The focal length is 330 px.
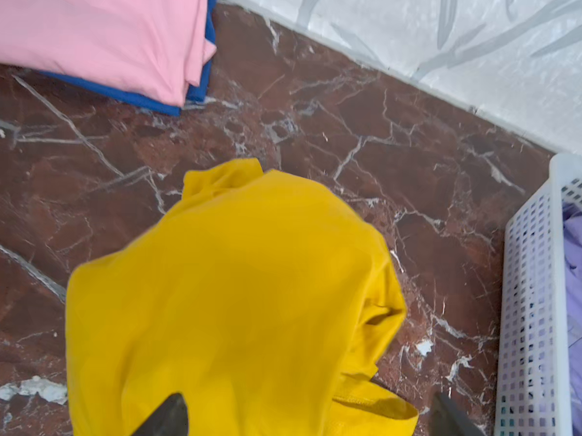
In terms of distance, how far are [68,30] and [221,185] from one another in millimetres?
195

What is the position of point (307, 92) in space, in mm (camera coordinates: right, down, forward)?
(23, -155, 440)

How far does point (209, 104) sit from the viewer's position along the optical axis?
388 millimetres

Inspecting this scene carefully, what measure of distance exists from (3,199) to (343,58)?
0.431 m

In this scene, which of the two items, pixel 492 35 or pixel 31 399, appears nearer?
pixel 31 399

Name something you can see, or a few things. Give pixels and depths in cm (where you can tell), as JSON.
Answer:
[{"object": "folded pink t-shirt", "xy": [69, 11], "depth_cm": 33.0}, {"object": "yellow t-shirt", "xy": [235, 315]}, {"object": "white perforated basket", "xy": [528, 289], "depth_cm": 33.5}]

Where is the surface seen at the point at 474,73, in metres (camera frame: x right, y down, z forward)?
(0.298, -0.218, 0.520)

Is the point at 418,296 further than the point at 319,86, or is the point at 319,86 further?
the point at 319,86

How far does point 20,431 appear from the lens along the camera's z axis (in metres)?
0.233

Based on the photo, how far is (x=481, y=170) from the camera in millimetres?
479

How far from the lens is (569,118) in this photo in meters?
0.547

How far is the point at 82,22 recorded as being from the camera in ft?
1.078

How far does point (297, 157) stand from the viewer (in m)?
0.394

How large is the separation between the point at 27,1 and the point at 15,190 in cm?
16.6

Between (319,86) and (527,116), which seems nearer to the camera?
(319,86)

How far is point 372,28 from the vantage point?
49.9 centimetres

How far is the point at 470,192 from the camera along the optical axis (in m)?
0.454

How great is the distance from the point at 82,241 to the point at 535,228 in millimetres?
463
